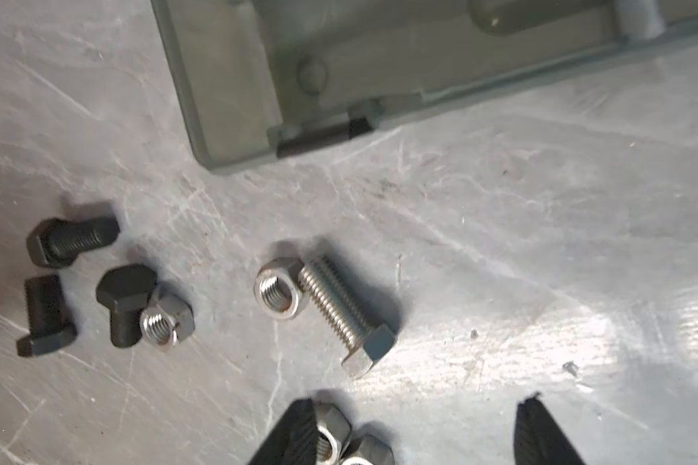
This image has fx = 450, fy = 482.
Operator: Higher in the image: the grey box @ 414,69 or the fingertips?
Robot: The grey box @ 414,69
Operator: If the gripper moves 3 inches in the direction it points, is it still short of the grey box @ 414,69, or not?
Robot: Yes
